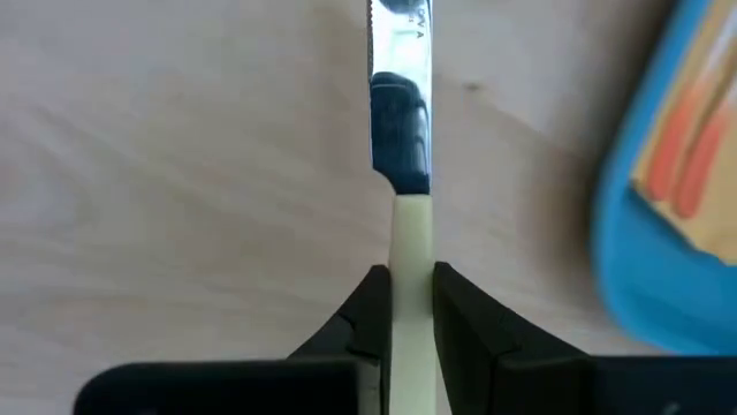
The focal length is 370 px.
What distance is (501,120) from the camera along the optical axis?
15.9cm

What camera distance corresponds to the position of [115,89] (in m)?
0.112

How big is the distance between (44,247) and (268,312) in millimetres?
72

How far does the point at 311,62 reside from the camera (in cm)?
12.8

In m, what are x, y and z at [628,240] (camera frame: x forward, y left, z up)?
(0.197, -0.137, -0.015)

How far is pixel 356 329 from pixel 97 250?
9.8cm

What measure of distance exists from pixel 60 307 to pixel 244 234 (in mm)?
60

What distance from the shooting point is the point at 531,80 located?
0.161 metres

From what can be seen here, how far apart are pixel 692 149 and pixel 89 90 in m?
0.264

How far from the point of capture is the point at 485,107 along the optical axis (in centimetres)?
15.6

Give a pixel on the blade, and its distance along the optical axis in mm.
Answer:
(400, 58), 94 mm

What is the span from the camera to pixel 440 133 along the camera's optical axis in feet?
0.493

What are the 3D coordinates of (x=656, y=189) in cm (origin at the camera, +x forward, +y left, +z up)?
(18.7, -14.4, 1.1)

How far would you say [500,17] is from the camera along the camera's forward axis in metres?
0.151

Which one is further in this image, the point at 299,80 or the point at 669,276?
the point at 669,276

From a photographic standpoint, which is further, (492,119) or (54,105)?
(492,119)

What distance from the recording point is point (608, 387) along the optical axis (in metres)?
0.036

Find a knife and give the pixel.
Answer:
(401, 138)
